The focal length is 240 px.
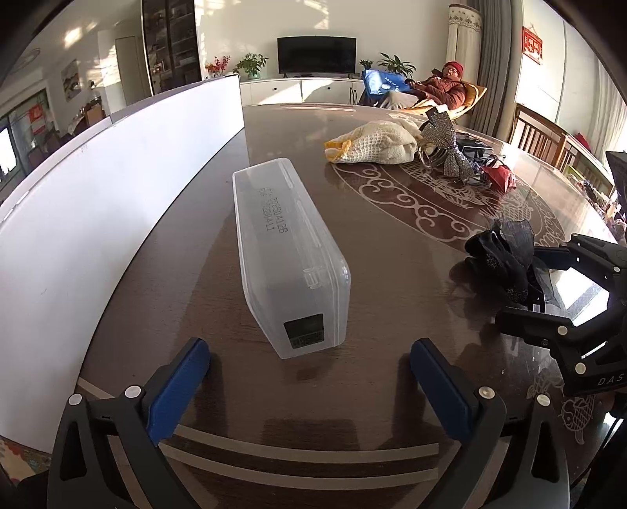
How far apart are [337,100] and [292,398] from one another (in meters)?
2.891

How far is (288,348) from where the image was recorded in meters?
0.104

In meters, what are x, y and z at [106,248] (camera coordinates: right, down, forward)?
(-0.144, -0.016, 0.127)

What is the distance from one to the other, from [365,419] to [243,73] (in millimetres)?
3277

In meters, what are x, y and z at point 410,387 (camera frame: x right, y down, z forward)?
(0.052, 0.059, 0.106)

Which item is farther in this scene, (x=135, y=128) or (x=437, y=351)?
(x=135, y=128)

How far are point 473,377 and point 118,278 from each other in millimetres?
251

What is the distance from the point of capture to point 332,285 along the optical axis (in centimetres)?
7.9

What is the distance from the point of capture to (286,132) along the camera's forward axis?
0.337 m

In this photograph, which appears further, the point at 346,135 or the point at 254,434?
the point at 346,135

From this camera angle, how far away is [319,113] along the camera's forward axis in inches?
16.58

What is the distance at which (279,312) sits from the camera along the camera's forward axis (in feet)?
0.275

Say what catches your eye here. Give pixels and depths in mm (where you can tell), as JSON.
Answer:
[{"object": "clear plastic box", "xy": [290, 250]}, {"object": "silver sparkly bow", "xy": [443, 132], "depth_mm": 206}, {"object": "white board", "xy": [118, 195], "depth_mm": 131}, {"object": "person", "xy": [443, 87], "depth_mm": 1295}]

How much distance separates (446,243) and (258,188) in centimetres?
15.0

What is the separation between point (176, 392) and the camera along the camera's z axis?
7.6 cm

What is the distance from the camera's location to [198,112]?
0.214m

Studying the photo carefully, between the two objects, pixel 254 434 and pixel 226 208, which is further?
pixel 226 208

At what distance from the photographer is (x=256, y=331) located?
0.422ft
